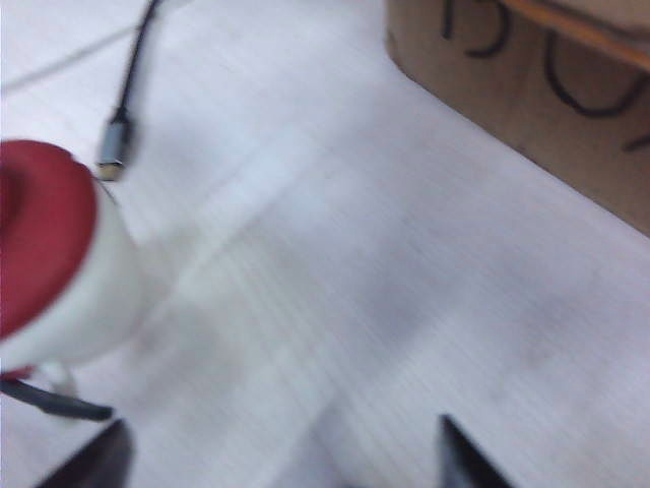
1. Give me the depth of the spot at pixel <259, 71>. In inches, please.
Measured from the camera, the spot at pixel <259, 71> is 8.9 in away.
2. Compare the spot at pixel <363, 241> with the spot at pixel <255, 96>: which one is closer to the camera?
Of the spot at pixel <363, 241> and the spot at pixel <255, 96>, the one in front from the camera's view is the spot at pixel <363, 241>.
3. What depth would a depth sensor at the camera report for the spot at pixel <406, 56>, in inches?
From where the picture was taken, the spot at pixel <406, 56> is about 8.0 in away.
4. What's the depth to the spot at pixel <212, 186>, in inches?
The depth of the spot at pixel <212, 186> is 7.8 in.
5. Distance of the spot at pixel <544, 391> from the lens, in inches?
The range from the camera to the spot at pixel <544, 391> is 5.8 in.
